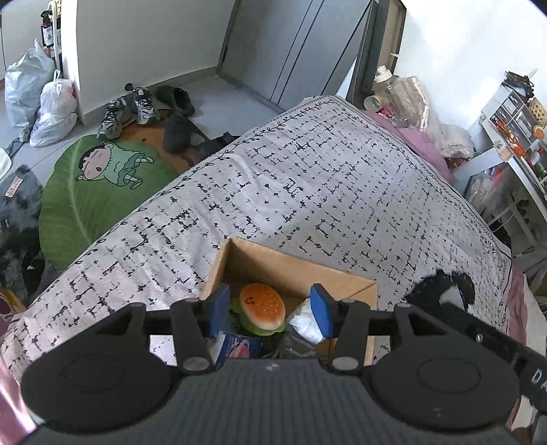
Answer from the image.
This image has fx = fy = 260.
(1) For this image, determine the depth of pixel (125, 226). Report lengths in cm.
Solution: The camera is 28.1 centimeters from pixel (125, 226).
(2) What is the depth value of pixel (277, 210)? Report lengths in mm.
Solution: Estimated at 376 millimeters.
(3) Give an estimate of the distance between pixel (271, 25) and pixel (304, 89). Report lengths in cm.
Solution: Close to 42.5 centimeters.
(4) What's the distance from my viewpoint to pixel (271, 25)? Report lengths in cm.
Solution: Depth: 106.2 centimeters.
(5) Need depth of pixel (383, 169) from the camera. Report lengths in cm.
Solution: It's 51.7 centimeters away.
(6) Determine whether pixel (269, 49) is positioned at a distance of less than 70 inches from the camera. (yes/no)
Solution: yes
